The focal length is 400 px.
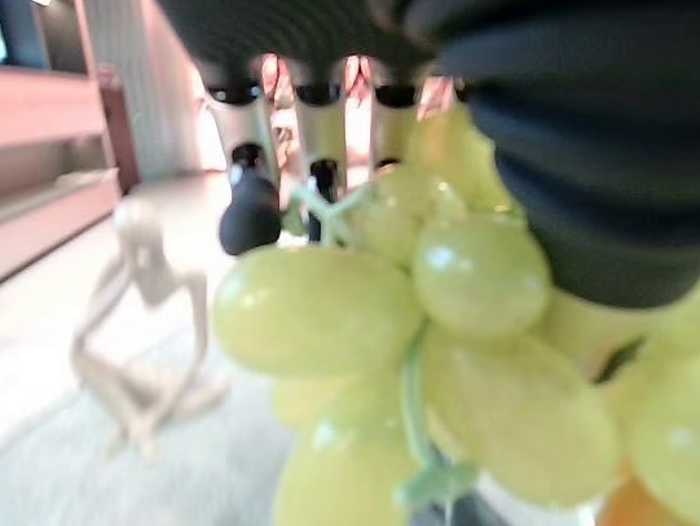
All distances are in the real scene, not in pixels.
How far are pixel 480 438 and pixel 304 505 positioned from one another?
42 millimetres

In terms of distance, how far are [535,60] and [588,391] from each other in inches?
2.34

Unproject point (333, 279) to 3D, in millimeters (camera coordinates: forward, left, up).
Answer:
(80, 3, -3)

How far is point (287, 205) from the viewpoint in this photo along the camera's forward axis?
0.435 ft

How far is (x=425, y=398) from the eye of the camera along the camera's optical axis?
83 mm

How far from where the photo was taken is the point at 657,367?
7.8 cm

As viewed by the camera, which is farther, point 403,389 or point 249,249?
point 249,249

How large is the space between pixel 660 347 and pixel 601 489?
3.0cm

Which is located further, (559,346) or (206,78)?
(206,78)

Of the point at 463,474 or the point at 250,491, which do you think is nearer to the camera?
the point at 463,474

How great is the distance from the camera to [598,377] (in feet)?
0.253

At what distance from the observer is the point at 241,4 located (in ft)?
0.250

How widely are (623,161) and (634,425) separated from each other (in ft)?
0.192

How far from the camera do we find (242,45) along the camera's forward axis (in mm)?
89

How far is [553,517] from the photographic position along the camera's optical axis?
11.71 inches

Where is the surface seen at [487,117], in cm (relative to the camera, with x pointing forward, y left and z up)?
(5.8, -2.0, 2.1)

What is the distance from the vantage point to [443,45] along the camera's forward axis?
0.060 metres

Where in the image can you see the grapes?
(427, 362)
